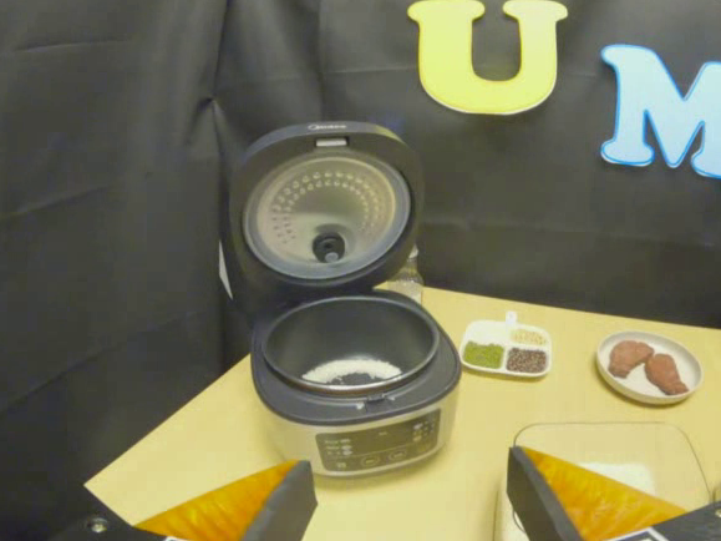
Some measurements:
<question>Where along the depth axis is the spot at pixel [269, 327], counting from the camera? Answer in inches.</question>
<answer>around 19.5 inches</answer>
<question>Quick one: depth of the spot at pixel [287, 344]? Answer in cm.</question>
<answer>around 49.8 centimeters</answer>
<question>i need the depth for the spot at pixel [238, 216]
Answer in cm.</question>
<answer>around 44.1 centimeters</answer>
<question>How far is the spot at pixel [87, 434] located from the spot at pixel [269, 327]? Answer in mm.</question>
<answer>around 700 millimeters</answer>
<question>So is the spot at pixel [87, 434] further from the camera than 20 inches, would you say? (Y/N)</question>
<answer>Y</answer>
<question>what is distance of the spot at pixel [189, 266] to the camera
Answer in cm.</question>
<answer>around 95.0 centimeters</answer>
